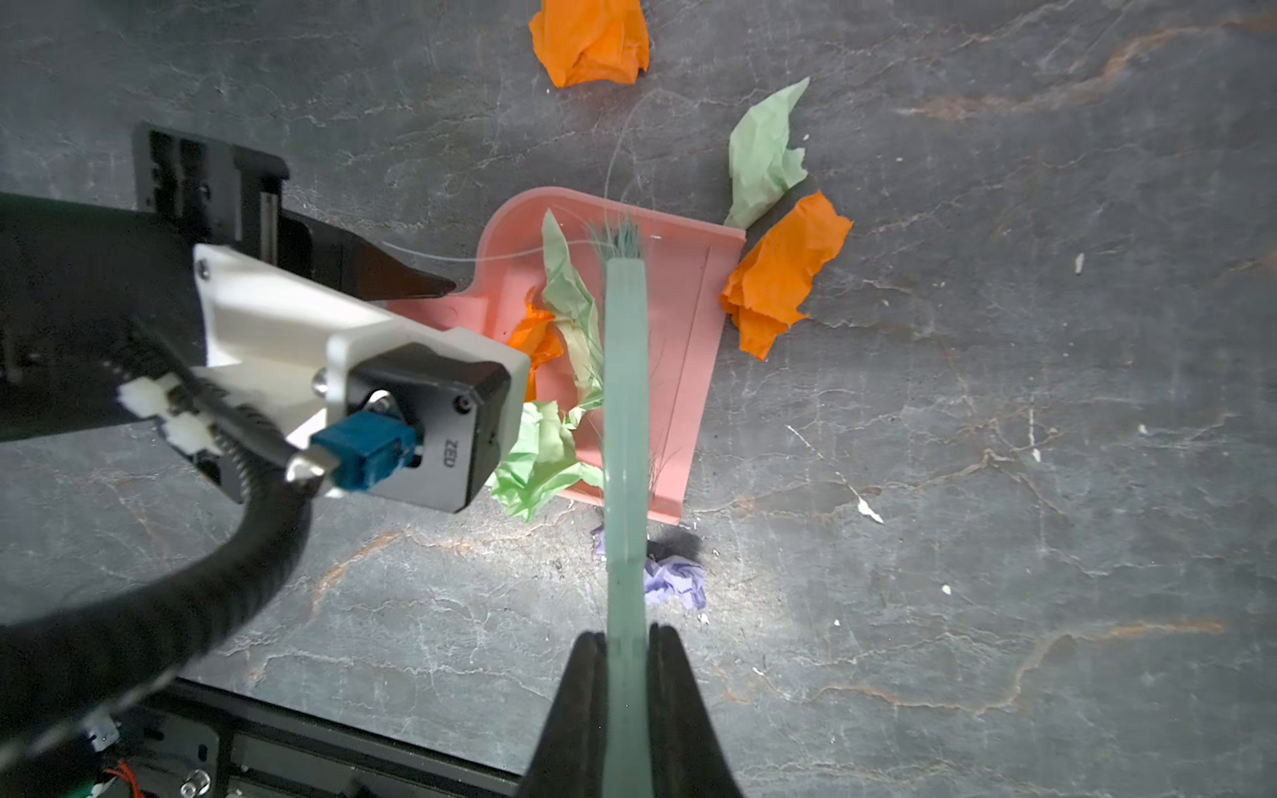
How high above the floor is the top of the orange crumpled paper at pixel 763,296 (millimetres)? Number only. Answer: 18
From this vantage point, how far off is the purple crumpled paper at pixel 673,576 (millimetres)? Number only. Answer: 235
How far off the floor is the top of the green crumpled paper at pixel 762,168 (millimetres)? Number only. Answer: 28
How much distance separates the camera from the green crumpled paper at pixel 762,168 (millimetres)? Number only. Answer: 217
